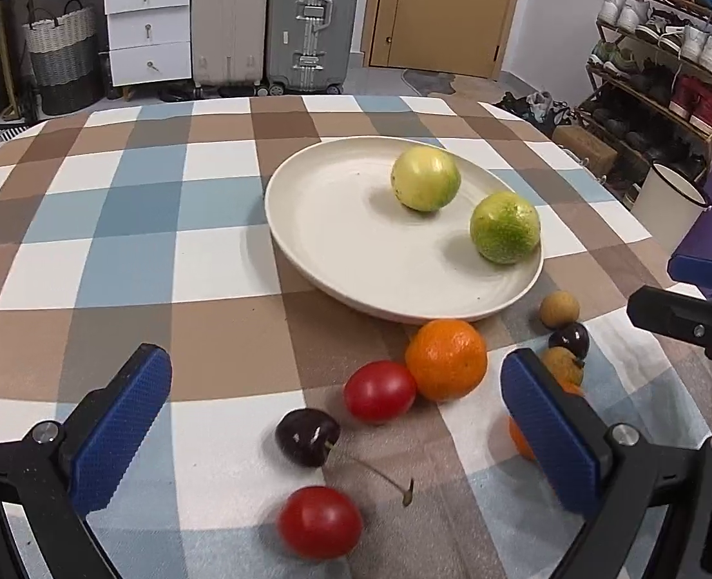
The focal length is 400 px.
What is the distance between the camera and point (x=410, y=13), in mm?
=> 1881 mm
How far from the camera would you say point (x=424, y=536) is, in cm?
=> 16.8 cm
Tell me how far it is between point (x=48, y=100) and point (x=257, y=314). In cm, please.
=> 196.8 cm
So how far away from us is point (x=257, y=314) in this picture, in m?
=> 0.246 m
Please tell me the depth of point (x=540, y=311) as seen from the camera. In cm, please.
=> 26.9 cm
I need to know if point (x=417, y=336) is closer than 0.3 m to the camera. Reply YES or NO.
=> YES
